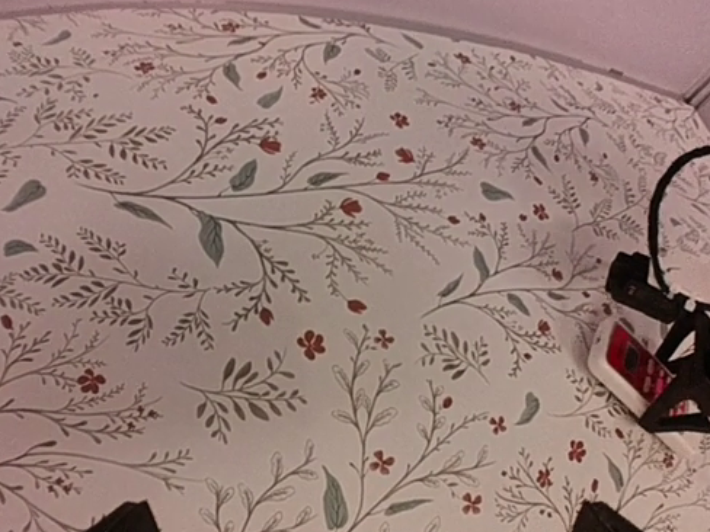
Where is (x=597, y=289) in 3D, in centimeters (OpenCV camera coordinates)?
(20.3, 1.9, 38.2)

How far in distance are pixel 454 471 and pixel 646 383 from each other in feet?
0.586

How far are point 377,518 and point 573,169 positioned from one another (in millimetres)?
370

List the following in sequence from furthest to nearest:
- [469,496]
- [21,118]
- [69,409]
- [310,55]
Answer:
1. [310,55]
2. [21,118]
3. [469,496]
4. [69,409]

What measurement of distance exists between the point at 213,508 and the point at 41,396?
0.361 ft

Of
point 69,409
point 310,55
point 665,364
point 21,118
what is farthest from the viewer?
point 310,55

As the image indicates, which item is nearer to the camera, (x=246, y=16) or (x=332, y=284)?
(x=332, y=284)

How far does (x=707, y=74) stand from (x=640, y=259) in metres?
0.664

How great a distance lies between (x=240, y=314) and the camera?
28.2 centimetres

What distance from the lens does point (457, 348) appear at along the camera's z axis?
1.032 feet

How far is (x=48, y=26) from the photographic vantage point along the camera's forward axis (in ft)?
1.131

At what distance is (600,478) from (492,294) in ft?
0.514

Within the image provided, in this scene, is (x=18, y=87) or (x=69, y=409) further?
(x=18, y=87)

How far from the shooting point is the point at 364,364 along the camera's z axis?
29.1 cm

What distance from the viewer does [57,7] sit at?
36.0 cm

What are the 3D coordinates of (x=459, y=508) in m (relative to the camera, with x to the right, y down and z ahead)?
(0.061, 0.142, 0.263)

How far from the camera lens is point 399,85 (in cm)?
42.6

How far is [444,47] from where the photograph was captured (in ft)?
1.578

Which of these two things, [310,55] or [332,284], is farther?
[310,55]

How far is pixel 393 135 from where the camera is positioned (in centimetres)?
39.0

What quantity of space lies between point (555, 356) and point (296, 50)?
1.085 feet

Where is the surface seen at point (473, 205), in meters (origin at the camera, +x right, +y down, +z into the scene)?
(0.093, -0.048, 0.380)

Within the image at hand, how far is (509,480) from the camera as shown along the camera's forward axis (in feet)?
0.922
